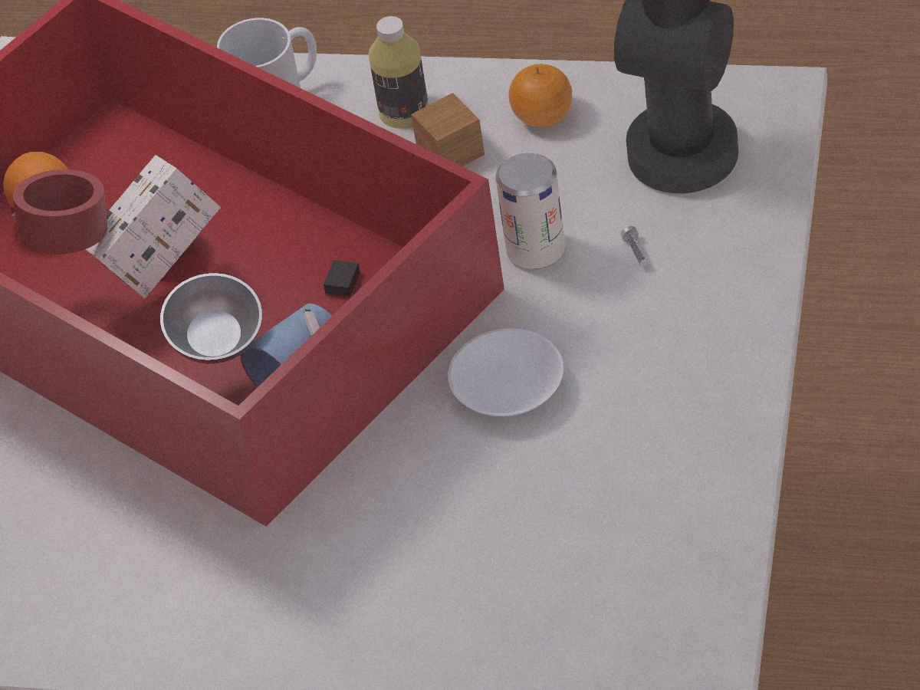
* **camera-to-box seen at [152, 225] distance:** 3.27 m
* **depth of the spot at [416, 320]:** 3.20 m
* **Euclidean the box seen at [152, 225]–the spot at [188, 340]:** 0.14 m
